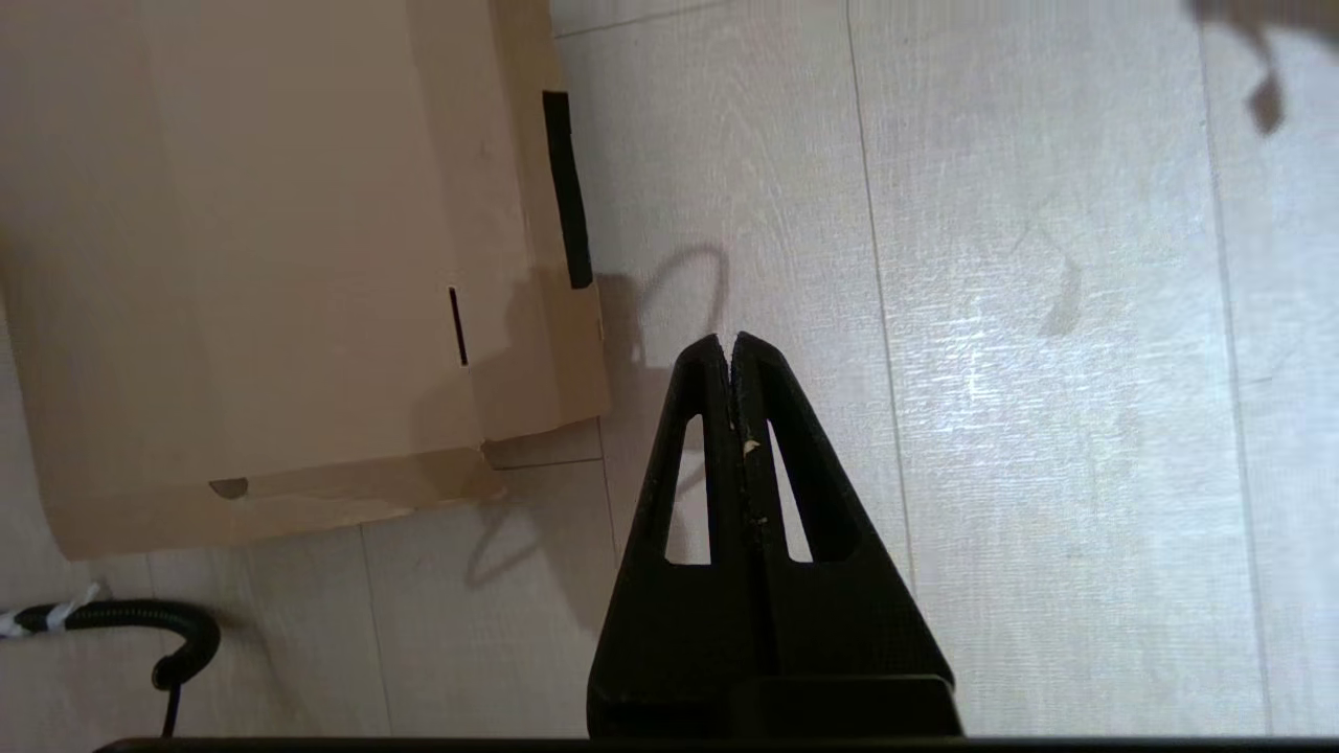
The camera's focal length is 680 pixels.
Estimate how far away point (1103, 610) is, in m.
0.44
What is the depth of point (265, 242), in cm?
37.2
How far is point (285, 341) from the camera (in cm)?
37.5
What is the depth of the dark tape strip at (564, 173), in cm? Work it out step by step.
Real size ≈ 11.2 cm
Opposite edges: (553, 91), (581, 289)
Size in pixels = sqrt((581 - 553)^2 + (289 - 91)^2) = 200 px
Depth = focal length * real size / size in pixels = 680 * 11.2 / 200 = 38.1 cm
